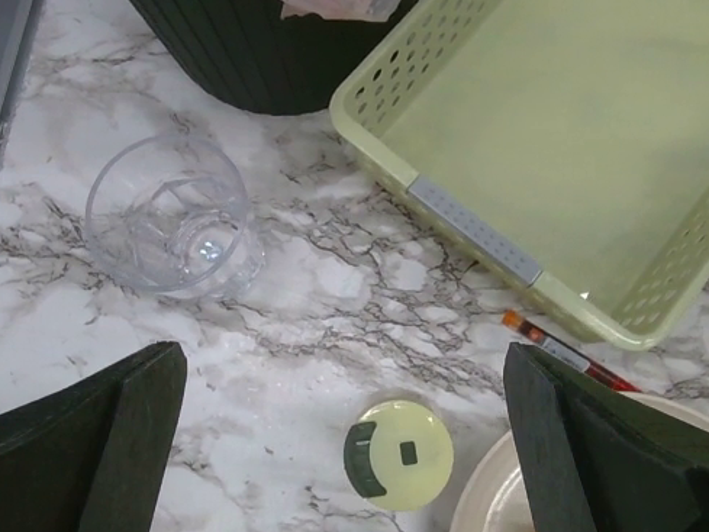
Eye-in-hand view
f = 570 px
(1) Right or left: which direction should I push the red pen located at x=513, y=321 to widen its gap from the photo's centre line?
Solution: right
(2) To spot the plate located at x=490, y=525 near the end of an edge-to-edge sweep of the photo, should the sweep begin at the right or left edge?
Solution: left
